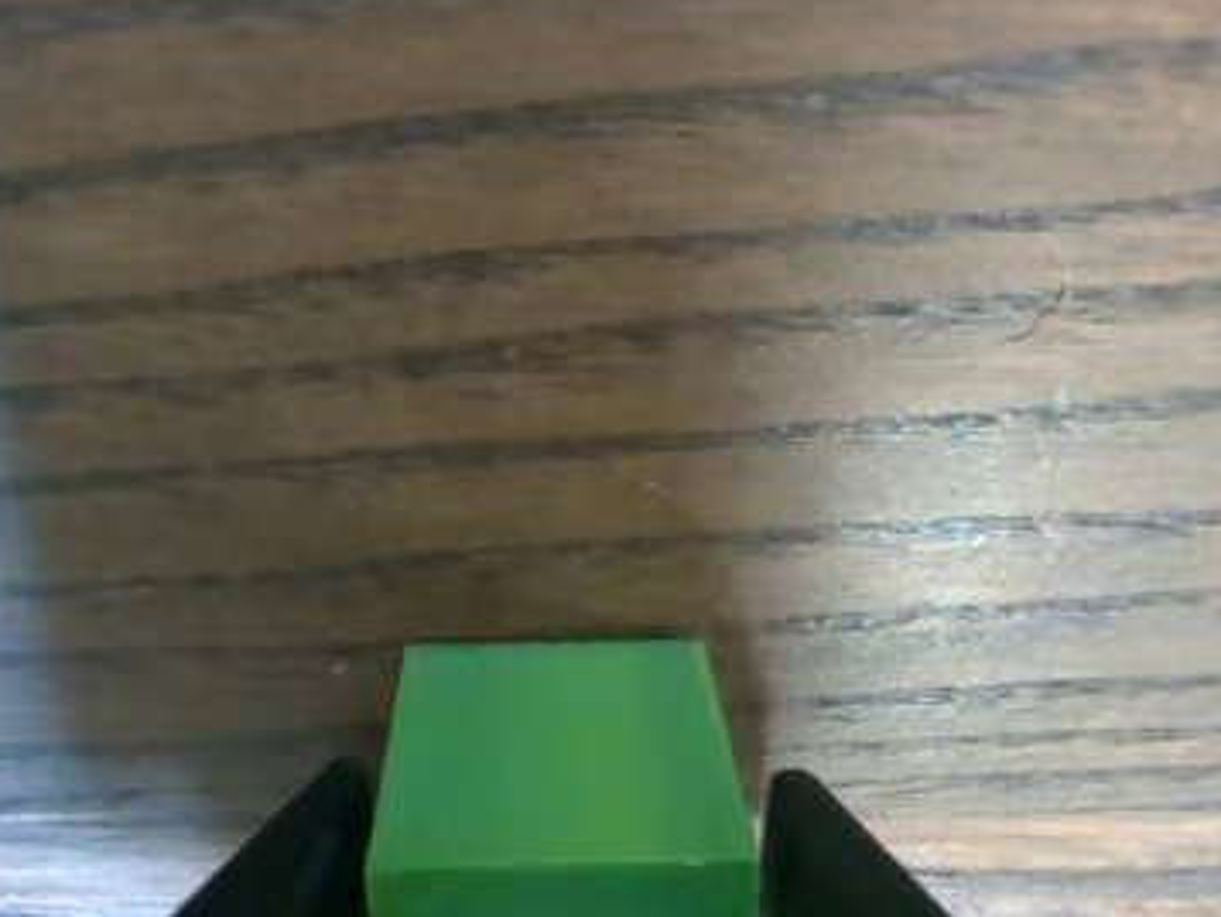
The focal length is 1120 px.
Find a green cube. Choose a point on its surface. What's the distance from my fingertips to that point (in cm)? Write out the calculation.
Where the fingertips would meet: pixel (566, 824), depth ≈ 9.9 cm
Green cube: pixel (562, 846), depth ≈ 7.6 cm
Forward = object depth - fingertip depth = 7.6 - 9.9 = -2.3 cm
Right of the fingertips ≈ 0.0 cm
Down from the fingertips ≈ -0.6 cm
Distance = sqrt(forward^2 + right^2 + down^2) = sqrt((-2.3)^2 + 0.0^2 + (-0.6)^2) = 2.4 cm
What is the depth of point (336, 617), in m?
0.099
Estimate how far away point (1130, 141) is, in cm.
8.6
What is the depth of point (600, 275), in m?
0.089
